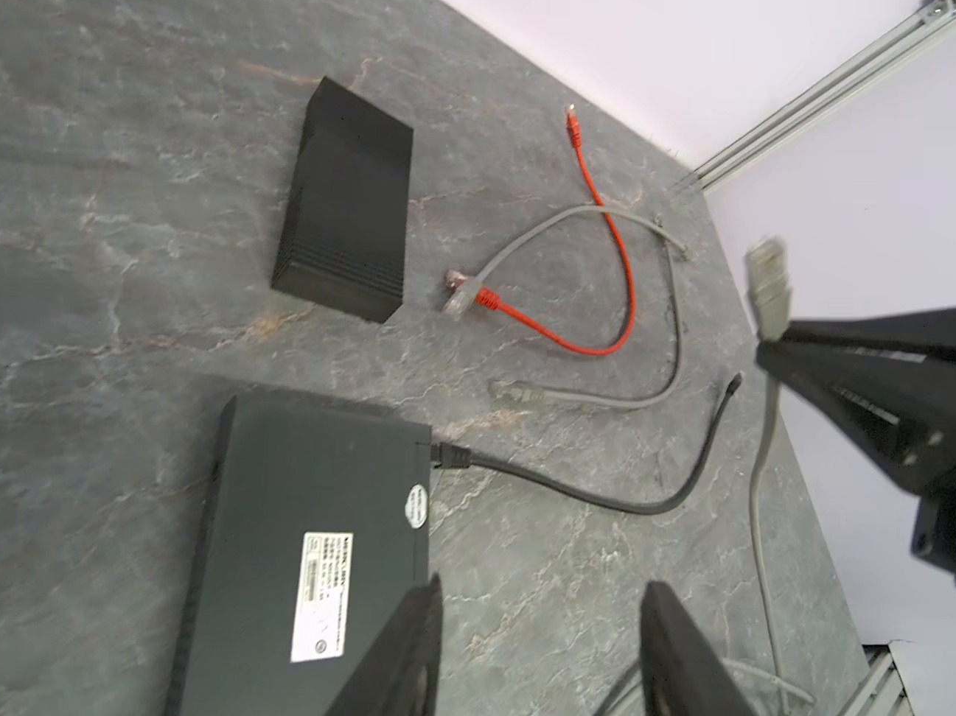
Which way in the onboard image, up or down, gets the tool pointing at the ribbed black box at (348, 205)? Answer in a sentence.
To face the ribbed black box at (348, 205) head-on, the arm should shift in its camera frame up.
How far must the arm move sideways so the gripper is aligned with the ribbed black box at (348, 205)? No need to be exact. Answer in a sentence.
The lateral offset of the ribbed black box at (348, 205) from the gripper fingertips is 0.11 metres to the left.
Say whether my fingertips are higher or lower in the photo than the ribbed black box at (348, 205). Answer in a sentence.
The fingertips are lower in the photo.
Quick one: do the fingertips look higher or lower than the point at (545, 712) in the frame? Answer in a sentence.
The fingertips are higher in the frame.
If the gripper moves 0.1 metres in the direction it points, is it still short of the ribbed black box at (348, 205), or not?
Yes.
